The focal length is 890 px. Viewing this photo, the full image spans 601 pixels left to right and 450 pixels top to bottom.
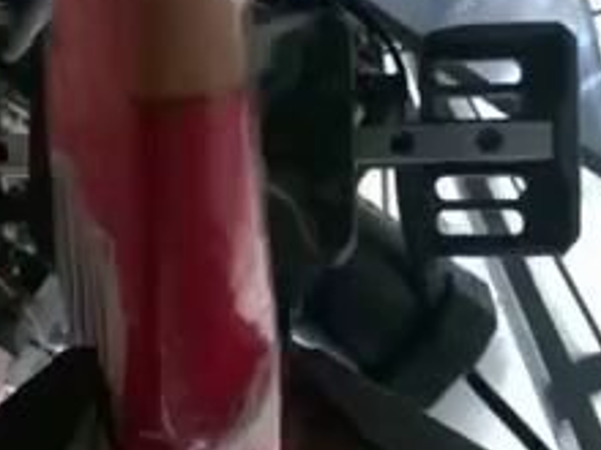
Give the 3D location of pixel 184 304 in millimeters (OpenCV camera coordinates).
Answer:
(-12, 8, 94)

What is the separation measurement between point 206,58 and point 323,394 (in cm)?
3.8

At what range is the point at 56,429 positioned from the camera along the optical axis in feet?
0.269

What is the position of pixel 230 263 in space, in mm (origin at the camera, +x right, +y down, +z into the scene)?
(-8, 4, 96)

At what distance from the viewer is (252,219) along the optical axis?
0.099m

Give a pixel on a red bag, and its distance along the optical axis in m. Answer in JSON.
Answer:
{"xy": [162, 233], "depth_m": 0.092}

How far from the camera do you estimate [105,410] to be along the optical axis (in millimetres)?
98

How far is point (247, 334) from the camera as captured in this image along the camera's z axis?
9.7 centimetres

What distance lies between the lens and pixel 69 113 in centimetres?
9.2

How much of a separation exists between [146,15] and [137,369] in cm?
3.7

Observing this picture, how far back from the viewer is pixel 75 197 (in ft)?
0.311

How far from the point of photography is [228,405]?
9.7 cm

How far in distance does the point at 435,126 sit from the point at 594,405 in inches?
143.11

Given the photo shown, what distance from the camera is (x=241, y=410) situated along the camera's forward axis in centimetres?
9.8
